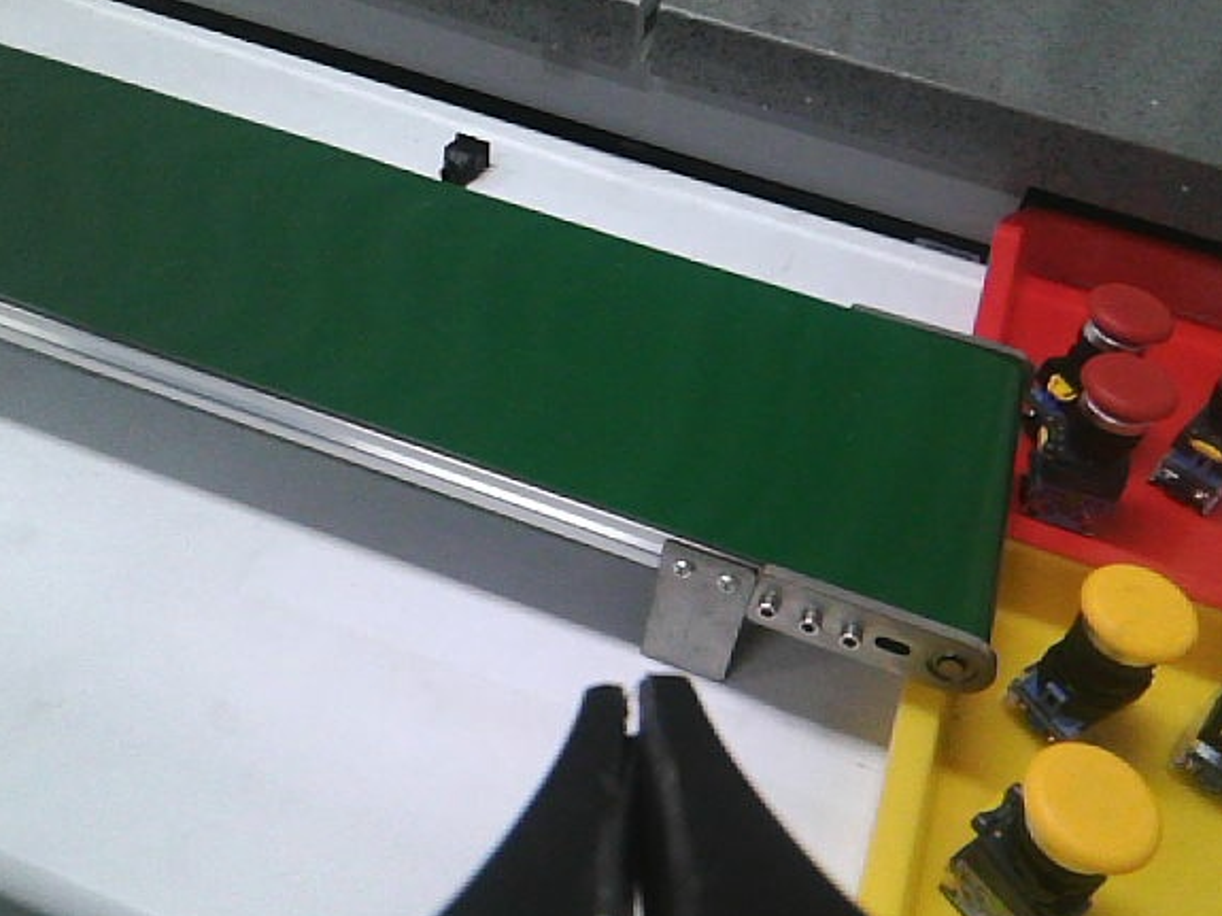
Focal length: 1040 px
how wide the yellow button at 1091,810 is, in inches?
1.4
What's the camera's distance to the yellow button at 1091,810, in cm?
29.0
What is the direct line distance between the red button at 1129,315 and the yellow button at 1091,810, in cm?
24.0
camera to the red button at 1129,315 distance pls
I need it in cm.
44.8
